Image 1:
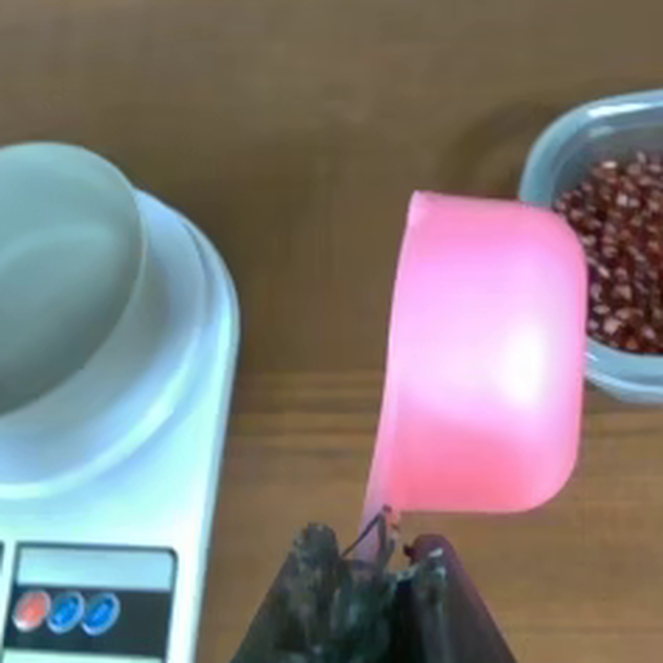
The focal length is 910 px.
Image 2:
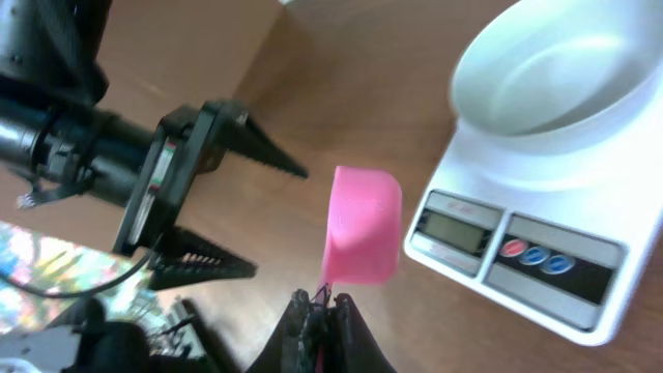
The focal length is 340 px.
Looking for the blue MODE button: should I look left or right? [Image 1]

left

